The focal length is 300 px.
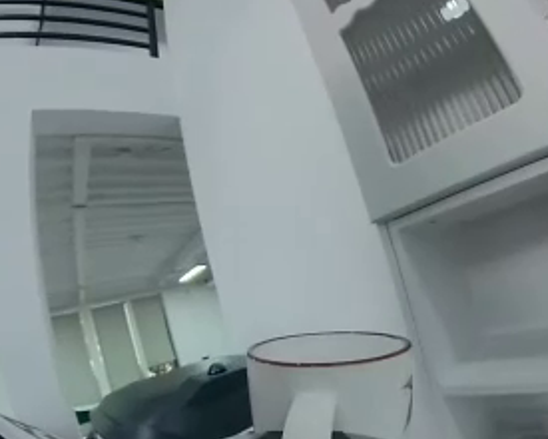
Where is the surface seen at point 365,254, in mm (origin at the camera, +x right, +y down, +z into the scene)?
(238, 87, 756)

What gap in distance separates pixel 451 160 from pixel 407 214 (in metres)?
0.096

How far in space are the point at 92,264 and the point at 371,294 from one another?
423.8 centimetres

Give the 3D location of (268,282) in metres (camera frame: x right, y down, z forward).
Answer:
(-0.026, 0.236, 1.126)

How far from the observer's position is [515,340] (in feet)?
1.381

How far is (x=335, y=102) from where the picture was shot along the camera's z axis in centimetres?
46.7

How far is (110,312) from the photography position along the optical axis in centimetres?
593.0

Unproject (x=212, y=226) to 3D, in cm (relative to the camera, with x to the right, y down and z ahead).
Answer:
(-30.4, 3.1, 149.7)

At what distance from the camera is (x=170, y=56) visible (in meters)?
1.916

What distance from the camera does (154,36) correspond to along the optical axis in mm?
2113

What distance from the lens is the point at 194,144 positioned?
1618mm

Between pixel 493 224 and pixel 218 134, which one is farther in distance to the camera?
pixel 218 134

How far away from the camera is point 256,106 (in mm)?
1143

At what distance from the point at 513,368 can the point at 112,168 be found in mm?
2585

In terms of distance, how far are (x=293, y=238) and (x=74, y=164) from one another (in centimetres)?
172.3

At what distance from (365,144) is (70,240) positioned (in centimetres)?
344.2

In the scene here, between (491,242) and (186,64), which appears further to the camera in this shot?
(186,64)

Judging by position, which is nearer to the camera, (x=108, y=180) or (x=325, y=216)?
(x=325, y=216)

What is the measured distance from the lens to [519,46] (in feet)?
0.824

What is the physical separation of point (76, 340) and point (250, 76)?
21.088 ft

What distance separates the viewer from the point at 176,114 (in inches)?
68.88

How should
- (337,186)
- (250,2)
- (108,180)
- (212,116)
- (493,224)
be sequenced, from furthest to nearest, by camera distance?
(108,180)
(212,116)
(250,2)
(337,186)
(493,224)

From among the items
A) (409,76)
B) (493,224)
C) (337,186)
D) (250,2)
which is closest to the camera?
(409,76)
